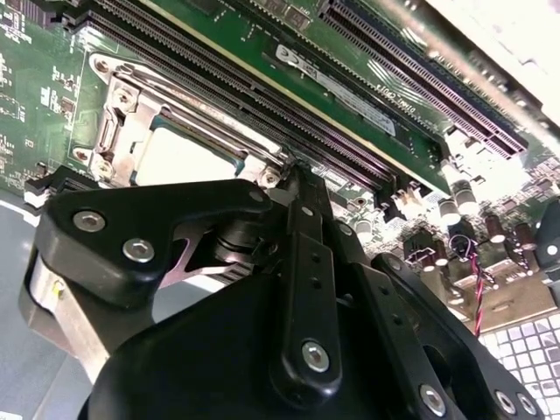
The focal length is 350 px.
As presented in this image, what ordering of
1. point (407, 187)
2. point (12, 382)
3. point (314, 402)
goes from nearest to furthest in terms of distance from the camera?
point (314, 402) → point (407, 187) → point (12, 382)

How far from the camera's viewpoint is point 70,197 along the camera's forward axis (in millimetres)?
78

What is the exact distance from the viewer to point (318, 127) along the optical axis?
137mm

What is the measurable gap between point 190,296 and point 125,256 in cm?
17.5

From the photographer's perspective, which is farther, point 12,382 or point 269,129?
point 12,382

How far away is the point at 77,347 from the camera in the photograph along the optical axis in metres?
0.072

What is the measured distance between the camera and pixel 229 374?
0.202 ft

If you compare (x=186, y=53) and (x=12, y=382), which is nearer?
(x=186, y=53)

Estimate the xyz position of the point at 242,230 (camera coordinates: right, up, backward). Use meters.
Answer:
(-0.012, -0.007, -0.111)

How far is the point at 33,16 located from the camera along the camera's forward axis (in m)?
0.106

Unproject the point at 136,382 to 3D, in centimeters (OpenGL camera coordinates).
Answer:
(-2.2, -2.8, -5.4)

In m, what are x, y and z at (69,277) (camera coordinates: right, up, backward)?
(-0.045, -0.015, -0.073)

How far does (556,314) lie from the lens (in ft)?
0.495

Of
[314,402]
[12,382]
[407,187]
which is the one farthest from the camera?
[12,382]

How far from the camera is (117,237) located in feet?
0.248

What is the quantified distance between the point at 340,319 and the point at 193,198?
5.2 cm

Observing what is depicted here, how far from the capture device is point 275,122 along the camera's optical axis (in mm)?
139

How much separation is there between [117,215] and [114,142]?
0.294 feet

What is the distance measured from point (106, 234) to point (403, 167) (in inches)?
3.44

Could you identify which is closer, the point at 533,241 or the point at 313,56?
the point at 313,56

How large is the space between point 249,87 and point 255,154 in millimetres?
32

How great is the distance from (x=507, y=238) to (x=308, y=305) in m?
0.142

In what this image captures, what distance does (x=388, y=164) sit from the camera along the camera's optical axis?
0.145 m
